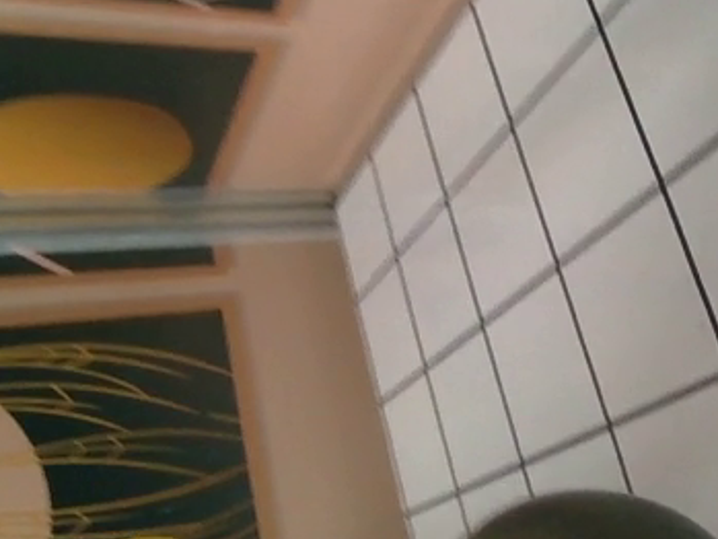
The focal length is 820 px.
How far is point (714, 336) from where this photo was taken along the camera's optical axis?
37.1cm

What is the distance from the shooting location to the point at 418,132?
25.10 inches

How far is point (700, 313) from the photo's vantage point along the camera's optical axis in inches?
14.93

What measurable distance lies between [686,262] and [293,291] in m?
0.505

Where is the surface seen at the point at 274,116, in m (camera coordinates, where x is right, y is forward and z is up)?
(-0.070, 0.711, 0.131)

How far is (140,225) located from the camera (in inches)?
31.38

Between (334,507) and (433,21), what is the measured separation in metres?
0.437

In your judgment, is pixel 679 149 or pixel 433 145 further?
pixel 433 145

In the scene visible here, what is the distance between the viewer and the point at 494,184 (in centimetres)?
54.1

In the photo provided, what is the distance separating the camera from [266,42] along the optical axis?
0.617 metres

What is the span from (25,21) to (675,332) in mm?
449

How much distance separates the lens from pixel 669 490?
40.6 cm

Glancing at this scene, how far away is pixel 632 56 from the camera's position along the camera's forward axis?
0.411m

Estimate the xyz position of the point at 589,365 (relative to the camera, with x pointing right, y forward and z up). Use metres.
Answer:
(0.135, 0.462, -0.056)

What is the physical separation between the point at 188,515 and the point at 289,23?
1.372ft

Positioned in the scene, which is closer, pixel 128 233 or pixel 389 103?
pixel 389 103

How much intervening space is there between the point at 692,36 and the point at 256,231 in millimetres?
539

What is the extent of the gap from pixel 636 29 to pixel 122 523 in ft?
1.840

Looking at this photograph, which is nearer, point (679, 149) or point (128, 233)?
point (679, 149)

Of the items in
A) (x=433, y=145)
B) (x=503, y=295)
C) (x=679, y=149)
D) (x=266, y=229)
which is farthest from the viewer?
(x=266, y=229)

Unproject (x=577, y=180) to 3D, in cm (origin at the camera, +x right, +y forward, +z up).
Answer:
(12.7, 46.1, 5.2)

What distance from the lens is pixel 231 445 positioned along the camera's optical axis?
755 mm

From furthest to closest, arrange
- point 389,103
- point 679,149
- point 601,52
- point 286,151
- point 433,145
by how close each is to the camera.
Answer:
point 286,151 > point 389,103 > point 433,145 > point 601,52 > point 679,149
